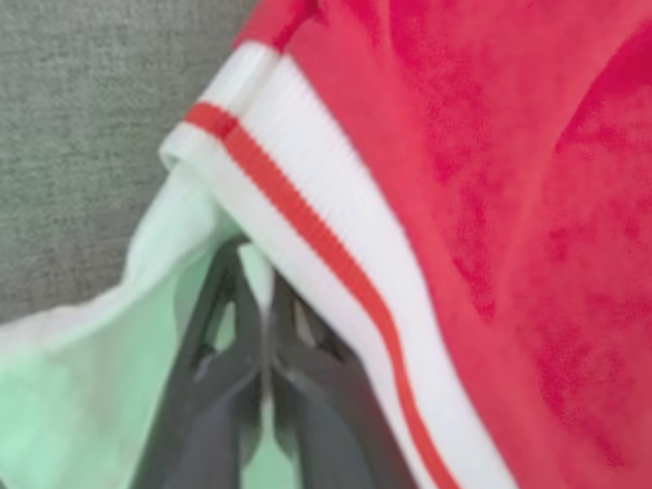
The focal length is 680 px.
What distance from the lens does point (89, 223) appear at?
116mm

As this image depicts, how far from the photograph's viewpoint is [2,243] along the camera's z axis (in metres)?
0.11

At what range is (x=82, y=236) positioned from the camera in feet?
0.38

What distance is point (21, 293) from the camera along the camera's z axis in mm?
113

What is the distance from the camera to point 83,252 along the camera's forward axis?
11.7 centimetres

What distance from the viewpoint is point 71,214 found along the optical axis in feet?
0.37

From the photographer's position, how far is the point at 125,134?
115 mm
